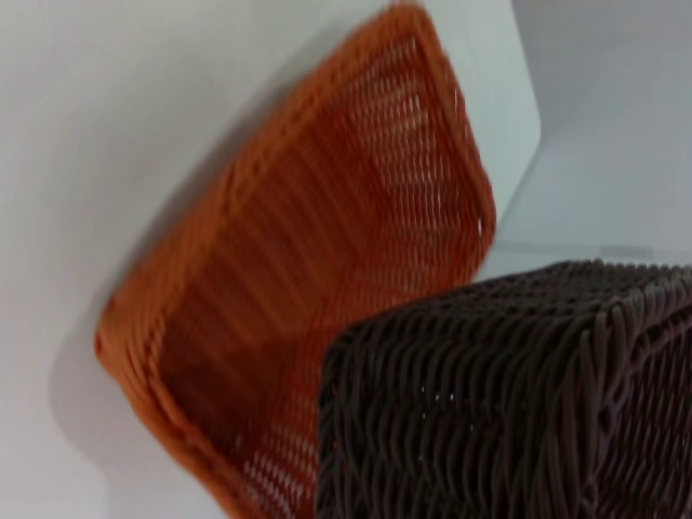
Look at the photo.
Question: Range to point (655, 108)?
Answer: 706 mm.

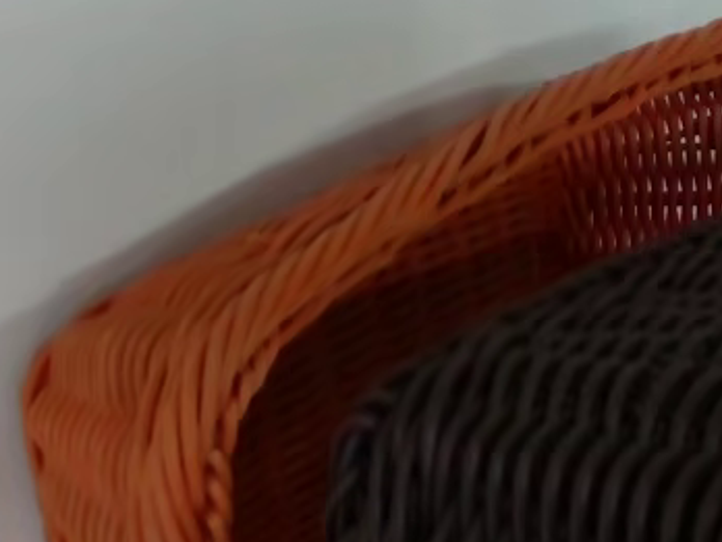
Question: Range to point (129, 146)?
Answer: 309 mm.

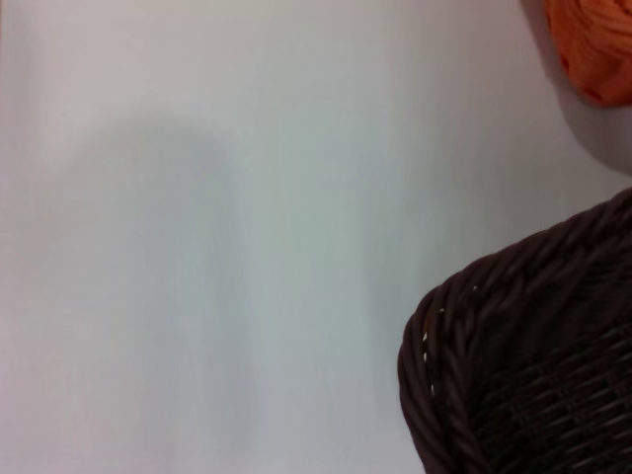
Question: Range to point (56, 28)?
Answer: 303 mm.

